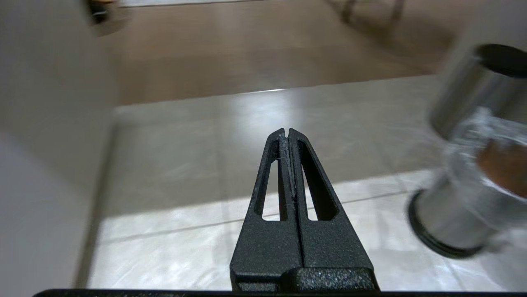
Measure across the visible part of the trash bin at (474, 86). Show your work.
Physical span ≈ 23.7 cm
Opposite edges: (457, 71), (507, 115)
Span in the image = √((507 - 457)² + (115 - 71)²) = 67 px
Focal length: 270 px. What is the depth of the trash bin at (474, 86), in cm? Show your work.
Depth = focal length · physical span / span in the image = 270 · 23.7 / 67 = 95.5 cm
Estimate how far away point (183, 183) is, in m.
0.919
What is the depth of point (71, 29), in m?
0.786
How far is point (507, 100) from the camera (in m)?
0.900
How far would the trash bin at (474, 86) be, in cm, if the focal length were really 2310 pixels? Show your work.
Depth = focal length · physical span / span in the image = 2310 · 23.7 / 67 = 817.1 cm
